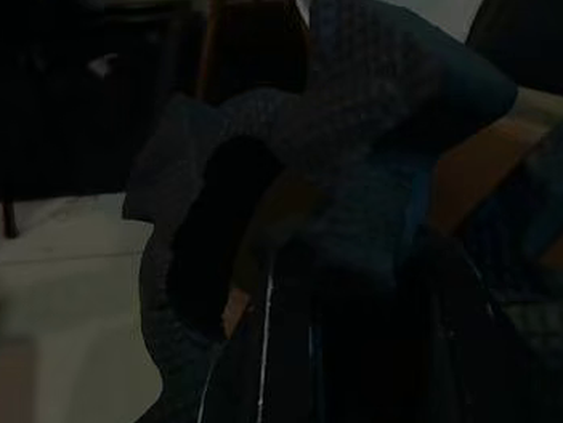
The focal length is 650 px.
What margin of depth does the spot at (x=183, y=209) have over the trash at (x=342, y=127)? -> 28 millimeters
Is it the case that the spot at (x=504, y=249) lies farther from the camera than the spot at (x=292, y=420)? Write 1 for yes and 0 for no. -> 1
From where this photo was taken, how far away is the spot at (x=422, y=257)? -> 84 millimeters
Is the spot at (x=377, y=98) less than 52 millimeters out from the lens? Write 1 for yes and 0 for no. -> 0
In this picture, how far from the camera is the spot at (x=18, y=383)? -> 1021 millimeters
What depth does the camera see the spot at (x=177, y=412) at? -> 110 millimeters
